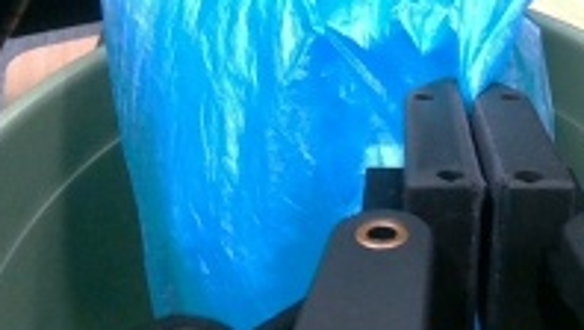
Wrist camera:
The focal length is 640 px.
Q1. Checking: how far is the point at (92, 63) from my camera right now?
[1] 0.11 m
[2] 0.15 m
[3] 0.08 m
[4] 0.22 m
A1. 4

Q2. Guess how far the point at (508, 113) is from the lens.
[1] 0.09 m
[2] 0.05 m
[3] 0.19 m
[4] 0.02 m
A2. 1

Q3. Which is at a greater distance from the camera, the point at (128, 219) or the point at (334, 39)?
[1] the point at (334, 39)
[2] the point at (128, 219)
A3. 2

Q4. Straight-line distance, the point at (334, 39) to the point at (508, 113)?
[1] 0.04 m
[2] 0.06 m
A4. 1

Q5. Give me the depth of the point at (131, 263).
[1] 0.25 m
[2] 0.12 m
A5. 1

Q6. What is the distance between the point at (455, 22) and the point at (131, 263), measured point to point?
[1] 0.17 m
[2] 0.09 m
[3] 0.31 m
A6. 1

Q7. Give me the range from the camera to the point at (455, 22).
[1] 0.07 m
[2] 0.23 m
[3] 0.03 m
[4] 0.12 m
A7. 4

